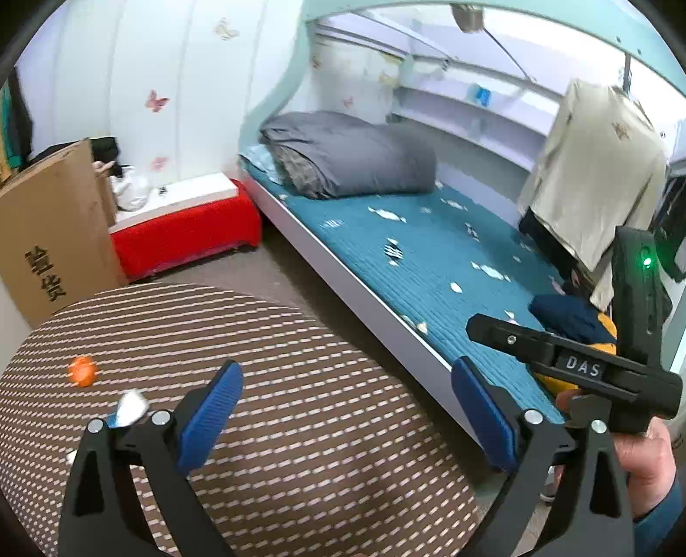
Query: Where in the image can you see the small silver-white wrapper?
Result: (130, 407)
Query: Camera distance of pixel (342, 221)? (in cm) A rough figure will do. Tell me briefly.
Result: It's 103 cm away.
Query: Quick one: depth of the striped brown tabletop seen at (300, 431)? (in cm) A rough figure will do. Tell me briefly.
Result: About 18 cm.
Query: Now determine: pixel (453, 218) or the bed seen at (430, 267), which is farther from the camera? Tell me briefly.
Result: Pixel (453, 218) is more distant.
